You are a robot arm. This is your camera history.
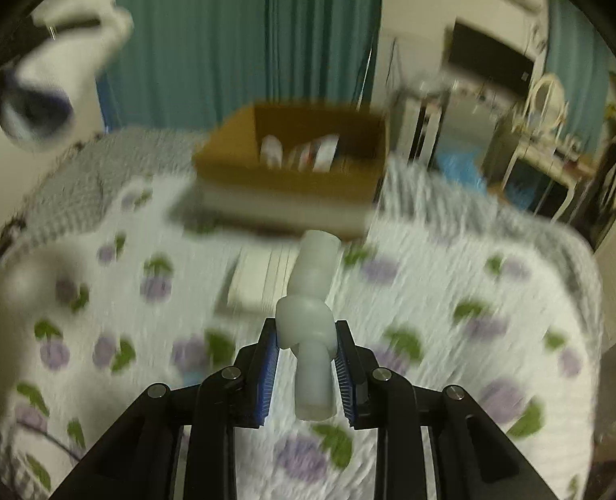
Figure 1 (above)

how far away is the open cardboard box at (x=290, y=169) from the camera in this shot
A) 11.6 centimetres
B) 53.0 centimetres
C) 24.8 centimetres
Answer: C) 24.8 centimetres
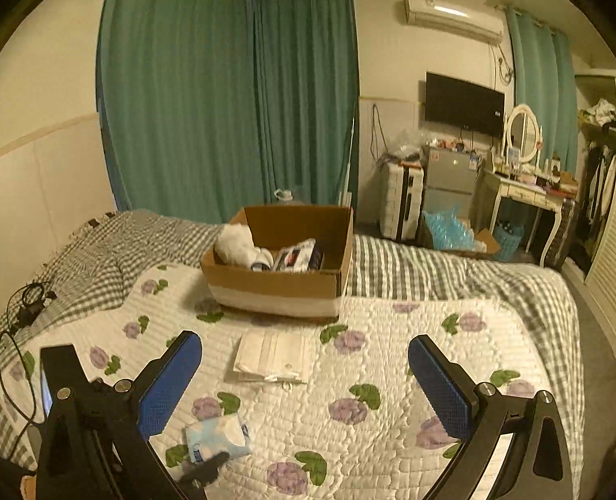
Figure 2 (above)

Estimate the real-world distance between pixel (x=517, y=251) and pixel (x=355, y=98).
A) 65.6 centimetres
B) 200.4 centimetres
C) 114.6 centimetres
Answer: B) 200.4 centimetres
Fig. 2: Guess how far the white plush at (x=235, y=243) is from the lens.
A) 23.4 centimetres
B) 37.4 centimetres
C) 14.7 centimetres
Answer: B) 37.4 centimetres
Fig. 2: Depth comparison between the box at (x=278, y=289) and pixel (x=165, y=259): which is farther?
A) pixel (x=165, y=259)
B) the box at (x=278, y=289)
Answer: A) pixel (x=165, y=259)
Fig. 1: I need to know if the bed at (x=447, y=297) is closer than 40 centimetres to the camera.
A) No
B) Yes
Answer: B) Yes
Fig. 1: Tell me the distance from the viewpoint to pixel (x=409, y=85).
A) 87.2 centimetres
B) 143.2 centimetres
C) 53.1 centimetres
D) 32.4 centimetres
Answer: B) 143.2 centimetres
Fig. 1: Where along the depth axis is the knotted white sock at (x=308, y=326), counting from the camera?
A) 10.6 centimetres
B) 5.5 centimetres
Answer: A) 10.6 centimetres
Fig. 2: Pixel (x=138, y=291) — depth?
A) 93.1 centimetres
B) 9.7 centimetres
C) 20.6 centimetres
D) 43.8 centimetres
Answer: D) 43.8 centimetres
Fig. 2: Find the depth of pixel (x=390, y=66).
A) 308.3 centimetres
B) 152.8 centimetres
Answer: B) 152.8 centimetres
